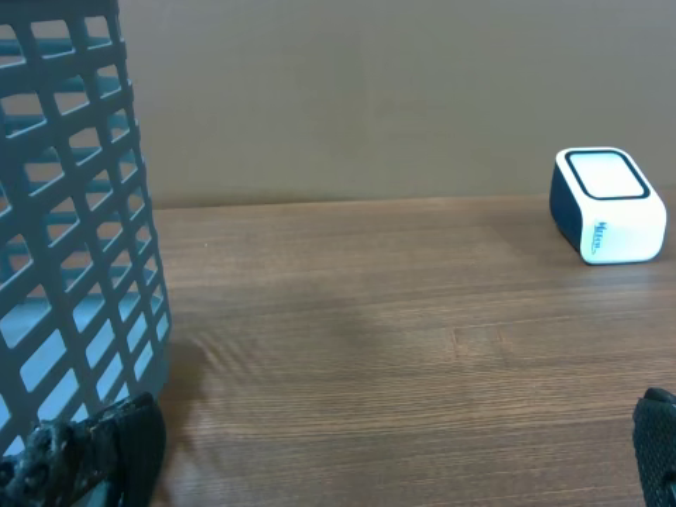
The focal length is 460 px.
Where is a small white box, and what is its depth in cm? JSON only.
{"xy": [607, 210], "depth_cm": 45.0}
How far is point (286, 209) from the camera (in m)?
0.60
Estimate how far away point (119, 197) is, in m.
0.25
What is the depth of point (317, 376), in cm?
34.2
